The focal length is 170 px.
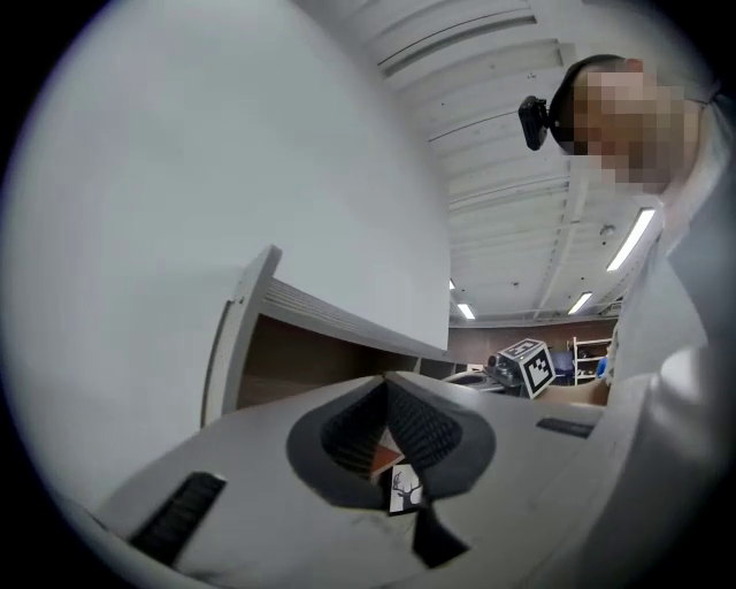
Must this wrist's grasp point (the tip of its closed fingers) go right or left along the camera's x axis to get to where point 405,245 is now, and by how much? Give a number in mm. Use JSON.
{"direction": "right", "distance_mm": 93}

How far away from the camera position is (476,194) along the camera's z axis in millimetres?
1496

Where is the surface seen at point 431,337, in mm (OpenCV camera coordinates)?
(243, 213, 736)

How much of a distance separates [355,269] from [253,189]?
0.858 feet

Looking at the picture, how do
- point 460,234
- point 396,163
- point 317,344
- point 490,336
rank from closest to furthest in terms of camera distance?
point 317,344 < point 396,163 < point 460,234 < point 490,336

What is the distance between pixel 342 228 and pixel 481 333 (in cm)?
554.4

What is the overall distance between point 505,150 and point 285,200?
173.9cm

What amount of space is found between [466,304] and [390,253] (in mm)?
3574

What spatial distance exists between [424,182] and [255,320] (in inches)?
41.09

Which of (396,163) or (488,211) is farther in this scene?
(488,211)

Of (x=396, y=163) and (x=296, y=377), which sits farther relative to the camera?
(x=396, y=163)

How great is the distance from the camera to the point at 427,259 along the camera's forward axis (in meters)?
0.756

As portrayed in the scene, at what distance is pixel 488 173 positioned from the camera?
124.4cm

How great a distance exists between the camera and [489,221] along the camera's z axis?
175.7 centimetres

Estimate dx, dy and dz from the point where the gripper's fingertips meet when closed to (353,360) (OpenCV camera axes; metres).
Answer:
(-0.059, 0.102, 0.250)

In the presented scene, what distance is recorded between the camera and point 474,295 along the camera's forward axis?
3580 mm

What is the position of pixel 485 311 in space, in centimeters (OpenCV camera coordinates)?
(300.5, 59.4, 432.3)

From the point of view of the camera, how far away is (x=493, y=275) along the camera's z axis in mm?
2753

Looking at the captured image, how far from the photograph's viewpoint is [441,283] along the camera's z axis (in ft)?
2.924

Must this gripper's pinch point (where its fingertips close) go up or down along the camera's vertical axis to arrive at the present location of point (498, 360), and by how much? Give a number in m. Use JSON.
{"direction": "down", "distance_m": 0.069}

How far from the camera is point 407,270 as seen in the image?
60.3cm

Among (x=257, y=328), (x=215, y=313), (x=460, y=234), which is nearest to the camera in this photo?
(x=215, y=313)

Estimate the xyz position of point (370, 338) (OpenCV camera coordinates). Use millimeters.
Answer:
(-8, 62, 214)

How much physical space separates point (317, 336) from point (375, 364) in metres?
0.157

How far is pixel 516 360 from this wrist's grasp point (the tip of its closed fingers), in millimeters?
222

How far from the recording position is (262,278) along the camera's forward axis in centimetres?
12.4

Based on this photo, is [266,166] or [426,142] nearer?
[266,166]
